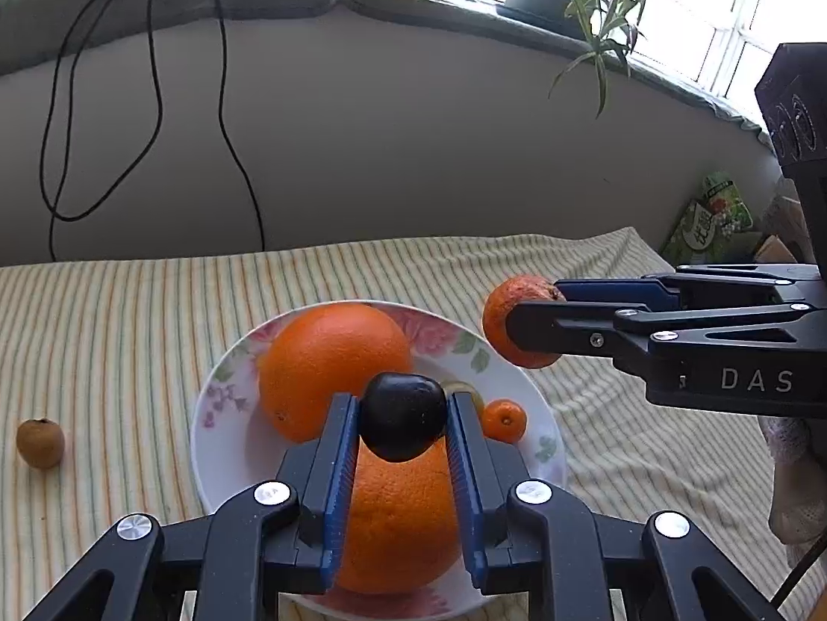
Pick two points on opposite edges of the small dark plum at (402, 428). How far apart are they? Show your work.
Real size ~ 2.4 cm
Edges: (400, 463), (406, 373)
Size in the image = sqrt((406 - 400)**2 + (463 - 373)**2) = 90 px
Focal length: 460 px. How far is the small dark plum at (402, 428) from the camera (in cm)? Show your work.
Distance from the camera = focal length * real size / size in the image = 460 * 2.4 / 90 = 12.3 cm
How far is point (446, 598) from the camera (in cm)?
14.8
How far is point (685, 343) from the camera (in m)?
0.10
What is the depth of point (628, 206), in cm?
69.2
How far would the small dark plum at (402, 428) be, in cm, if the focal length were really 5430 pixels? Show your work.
Distance from the camera = focal length * real size / size in the image = 5430 * 2.4 / 90 = 144.8 cm
